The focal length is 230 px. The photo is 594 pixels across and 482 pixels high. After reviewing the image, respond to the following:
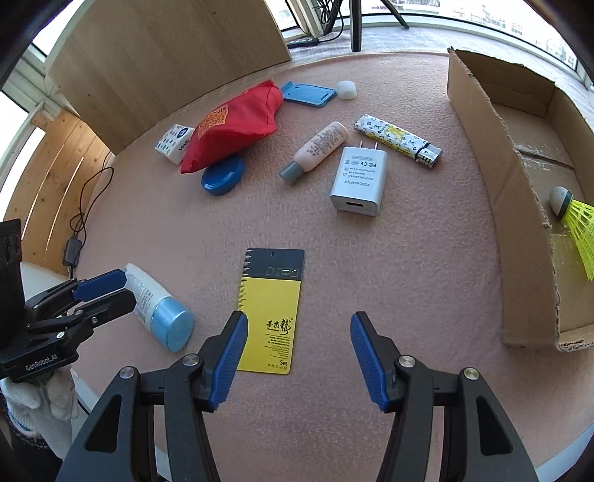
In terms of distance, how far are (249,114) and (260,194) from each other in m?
0.082

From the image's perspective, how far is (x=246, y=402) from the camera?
149mm

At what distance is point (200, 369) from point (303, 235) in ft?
0.413

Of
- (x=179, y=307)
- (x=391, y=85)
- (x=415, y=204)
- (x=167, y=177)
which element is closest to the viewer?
(x=415, y=204)

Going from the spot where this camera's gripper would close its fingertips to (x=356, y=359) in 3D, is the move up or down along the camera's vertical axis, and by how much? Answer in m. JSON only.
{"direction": "down", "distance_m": 0.030}

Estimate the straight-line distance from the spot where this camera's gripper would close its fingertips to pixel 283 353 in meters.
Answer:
0.041

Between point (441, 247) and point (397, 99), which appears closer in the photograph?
point (441, 247)

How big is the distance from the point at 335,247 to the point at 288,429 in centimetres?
14.1

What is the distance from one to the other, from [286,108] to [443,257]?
23.5 cm

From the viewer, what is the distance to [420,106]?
0.572 feet

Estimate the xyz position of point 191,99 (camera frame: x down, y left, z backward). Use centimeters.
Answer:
(-32.7, 22.1, -35.2)

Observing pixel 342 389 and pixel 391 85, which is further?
pixel 391 85

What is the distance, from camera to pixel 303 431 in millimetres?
130

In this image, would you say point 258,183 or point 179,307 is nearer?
point 179,307

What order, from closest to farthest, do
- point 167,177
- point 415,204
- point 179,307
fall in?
point 415,204 < point 179,307 < point 167,177

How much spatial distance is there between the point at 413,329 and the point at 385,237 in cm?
6.6

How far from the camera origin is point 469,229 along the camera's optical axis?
0.132 m

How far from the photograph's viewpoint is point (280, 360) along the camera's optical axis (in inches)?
5.96

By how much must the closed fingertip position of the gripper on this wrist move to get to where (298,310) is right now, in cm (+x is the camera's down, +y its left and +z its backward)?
(0.1, 0.1, -3.1)

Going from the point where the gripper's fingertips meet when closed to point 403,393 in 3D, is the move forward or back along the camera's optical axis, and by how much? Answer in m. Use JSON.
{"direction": "back", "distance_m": 0.066}

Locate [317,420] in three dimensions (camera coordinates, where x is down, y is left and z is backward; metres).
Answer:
(0.113, -0.014, -0.130)

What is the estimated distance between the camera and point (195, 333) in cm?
18.4

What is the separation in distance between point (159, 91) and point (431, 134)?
1.653 ft

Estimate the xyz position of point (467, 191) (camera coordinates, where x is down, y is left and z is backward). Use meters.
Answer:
(-0.053, -0.134, -0.139)

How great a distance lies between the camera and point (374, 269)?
15.0cm

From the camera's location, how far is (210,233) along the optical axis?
0.690 ft

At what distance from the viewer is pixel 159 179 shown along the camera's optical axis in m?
0.287
